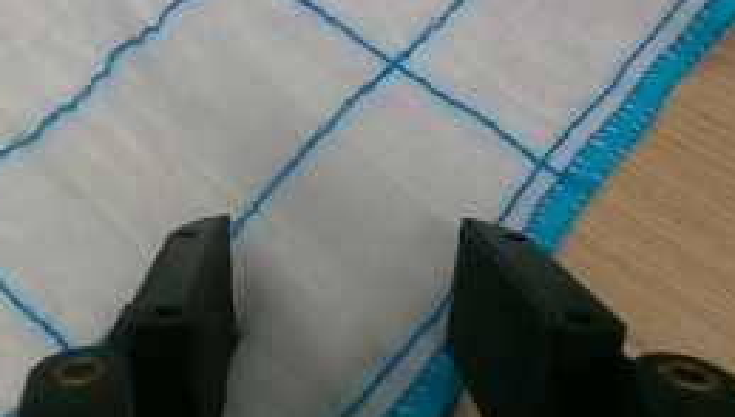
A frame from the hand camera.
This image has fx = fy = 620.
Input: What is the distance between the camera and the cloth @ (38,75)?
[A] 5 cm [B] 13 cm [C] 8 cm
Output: [B] 13 cm
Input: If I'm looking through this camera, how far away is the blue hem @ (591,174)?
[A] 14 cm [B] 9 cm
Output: [A] 14 cm
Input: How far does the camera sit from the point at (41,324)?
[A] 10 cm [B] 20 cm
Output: [A] 10 cm
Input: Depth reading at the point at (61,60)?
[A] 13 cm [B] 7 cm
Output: [A] 13 cm
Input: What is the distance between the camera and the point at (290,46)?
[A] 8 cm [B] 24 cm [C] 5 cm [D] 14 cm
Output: [D] 14 cm
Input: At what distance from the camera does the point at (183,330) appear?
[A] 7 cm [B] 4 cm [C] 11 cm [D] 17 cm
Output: [A] 7 cm
